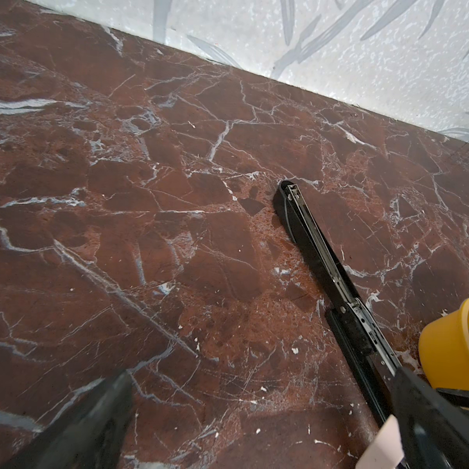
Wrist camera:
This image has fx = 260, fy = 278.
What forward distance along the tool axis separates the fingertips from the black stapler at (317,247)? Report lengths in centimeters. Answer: 17.3 centimeters along the approach axis.
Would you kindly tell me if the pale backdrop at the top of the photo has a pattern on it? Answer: Yes, it does.
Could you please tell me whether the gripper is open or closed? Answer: It is open.
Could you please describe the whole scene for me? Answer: A reddish-brown, marble-look surface with pale veins fills most of the view, with small light specks scattered over it. A long black stapler with exposed metal parts lies on the right, near a rounded yellow object at the edge of the photo. Part of a pale pinkish object shows at the bottom.
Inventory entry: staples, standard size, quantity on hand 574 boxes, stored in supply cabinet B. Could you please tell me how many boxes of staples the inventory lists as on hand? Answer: The inventory lists 574 boxes of staples on hand.
